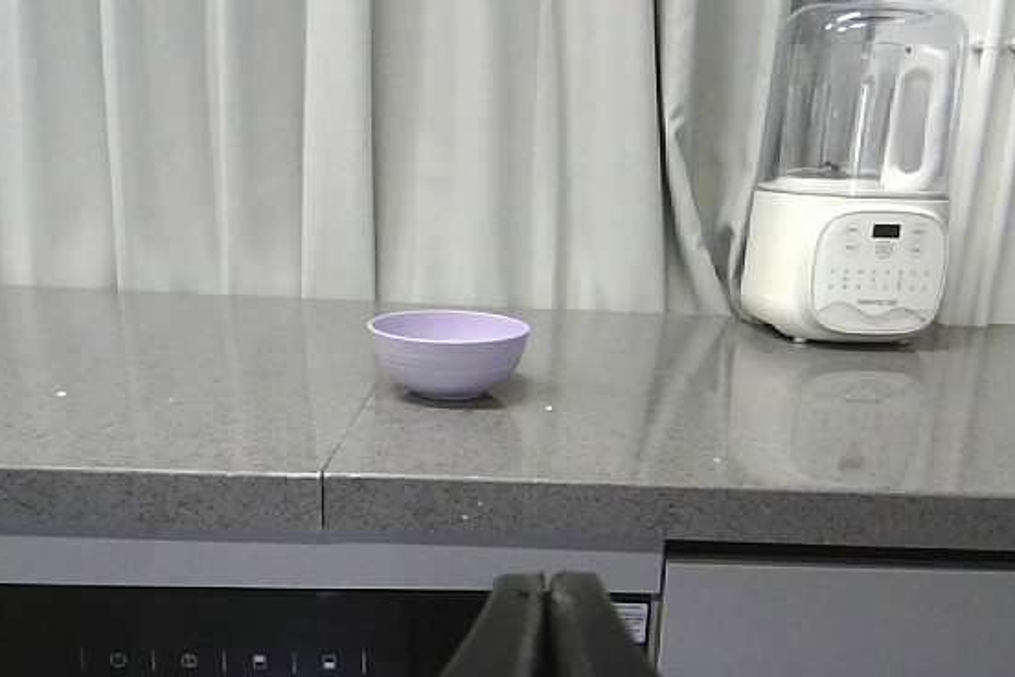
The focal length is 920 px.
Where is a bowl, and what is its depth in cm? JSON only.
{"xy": [447, 354], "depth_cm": 70.7}
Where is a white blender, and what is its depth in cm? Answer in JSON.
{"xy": [848, 225], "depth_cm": 97.6}
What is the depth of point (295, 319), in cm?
105.8
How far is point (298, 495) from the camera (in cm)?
58.3
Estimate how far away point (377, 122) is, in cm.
114.9
